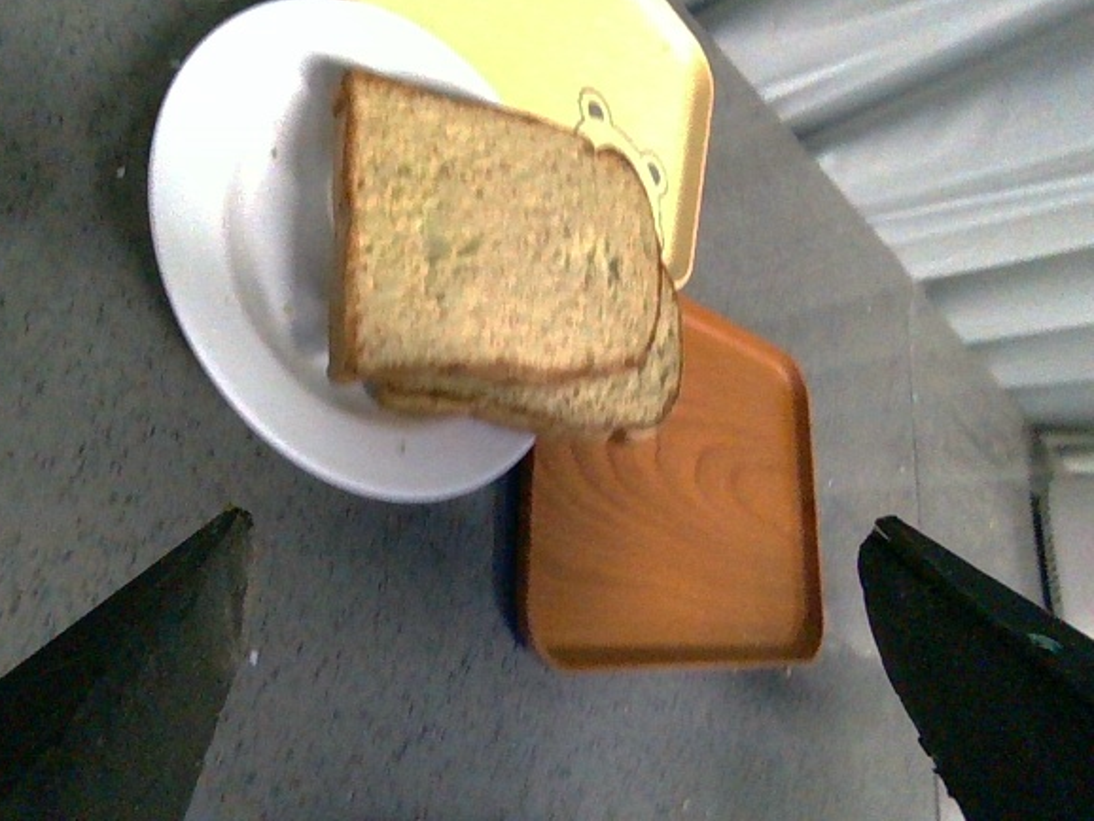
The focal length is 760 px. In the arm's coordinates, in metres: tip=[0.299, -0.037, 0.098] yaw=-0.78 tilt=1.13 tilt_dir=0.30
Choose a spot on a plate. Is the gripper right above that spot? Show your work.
Plate: at (243, 140)
Spot straight below the gripper: (64, 610)
Error right in the image ≈ 0.013 m
Error up in the image ≈ 0.158 m
Image right, in the arm's axes = (cos(yaw), sin(yaw)) = (cos(-0.78), sin(-0.78)) = (0.711, -0.703)
Image up, in the arm's axes = (-sin(yaw), cos(yaw)) = (0.703, 0.711)
Move = error right × image right + error up × image up = 0.013 × (0.711, -0.703) + 0.158 × (0.703, 0.711) = (0.120, 0.103) m
Target = tip + move = (0.299, -0.037) + (0.120, 0.103) = (0.419, 0.066) m
Length of the move = √(0.120² + 0.103²) = 0.158 m
Lined up (within 0.02 m)? 0.158 ≥ 0.02, so no
